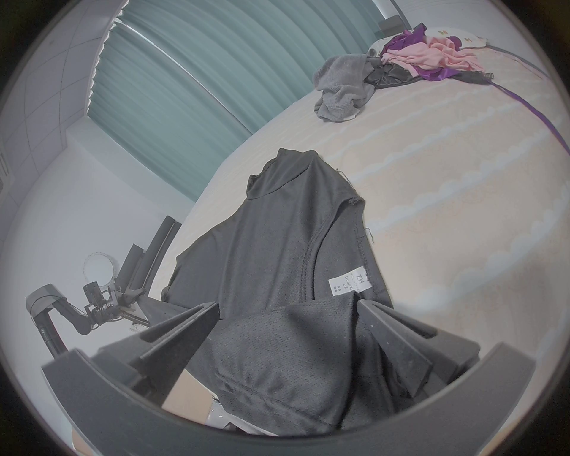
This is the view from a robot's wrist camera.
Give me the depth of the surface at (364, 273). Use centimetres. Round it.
about 11 cm
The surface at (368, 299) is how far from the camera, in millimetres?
about 100 mm
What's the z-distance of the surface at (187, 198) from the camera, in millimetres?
about 2401 mm
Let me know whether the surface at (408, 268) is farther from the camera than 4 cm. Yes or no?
yes
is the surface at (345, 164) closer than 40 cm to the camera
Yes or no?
yes
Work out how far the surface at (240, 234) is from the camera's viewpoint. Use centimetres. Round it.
about 27 cm
